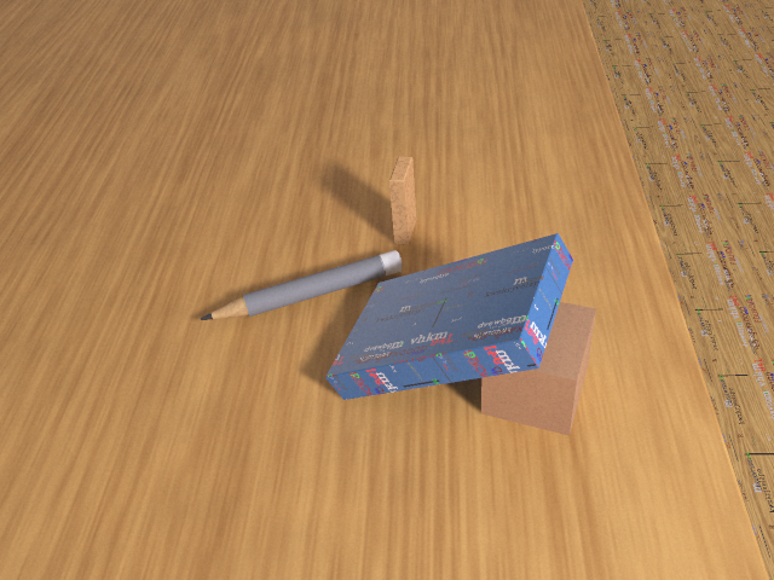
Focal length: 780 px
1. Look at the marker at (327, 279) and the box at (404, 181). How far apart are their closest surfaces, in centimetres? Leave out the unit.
2
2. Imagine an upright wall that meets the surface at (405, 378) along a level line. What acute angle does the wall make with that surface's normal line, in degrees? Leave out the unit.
90
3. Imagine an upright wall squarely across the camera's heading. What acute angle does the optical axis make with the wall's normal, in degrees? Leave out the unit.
42
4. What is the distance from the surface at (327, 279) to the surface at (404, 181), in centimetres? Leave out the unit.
8
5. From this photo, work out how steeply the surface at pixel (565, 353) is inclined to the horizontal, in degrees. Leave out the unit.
0
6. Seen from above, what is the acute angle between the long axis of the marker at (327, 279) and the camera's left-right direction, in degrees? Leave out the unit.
20
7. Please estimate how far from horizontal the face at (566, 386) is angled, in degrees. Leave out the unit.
90
